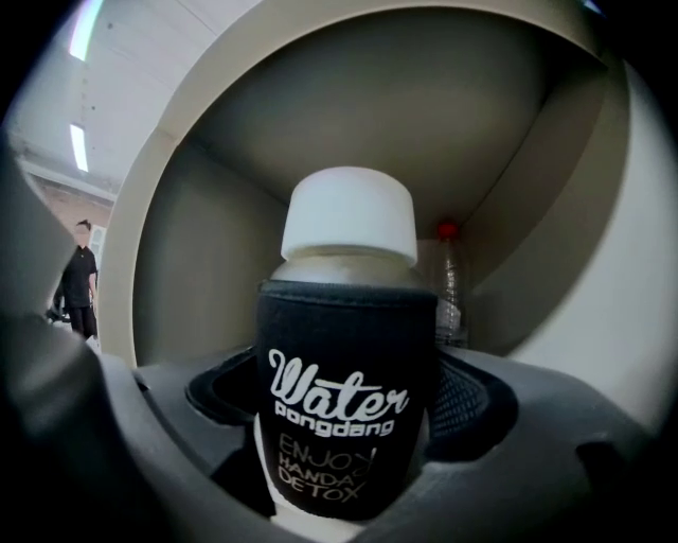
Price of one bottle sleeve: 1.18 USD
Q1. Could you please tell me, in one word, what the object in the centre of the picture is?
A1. Bottle

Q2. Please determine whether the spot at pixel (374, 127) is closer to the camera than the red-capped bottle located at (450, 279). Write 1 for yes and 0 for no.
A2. 1

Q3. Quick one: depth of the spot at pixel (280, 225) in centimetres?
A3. 19.8 centimetres

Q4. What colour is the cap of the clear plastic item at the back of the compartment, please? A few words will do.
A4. It is red.

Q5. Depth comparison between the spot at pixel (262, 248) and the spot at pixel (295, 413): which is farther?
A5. the spot at pixel (262, 248)

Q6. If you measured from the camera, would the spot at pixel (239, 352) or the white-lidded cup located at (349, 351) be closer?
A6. the white-lidded cup located at (349, 351)

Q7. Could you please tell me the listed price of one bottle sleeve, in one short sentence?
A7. One bottle sleeve is priced at 1.18 USD.

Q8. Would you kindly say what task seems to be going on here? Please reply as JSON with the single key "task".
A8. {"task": "picking up or placing a bottle in a storage compartment"}

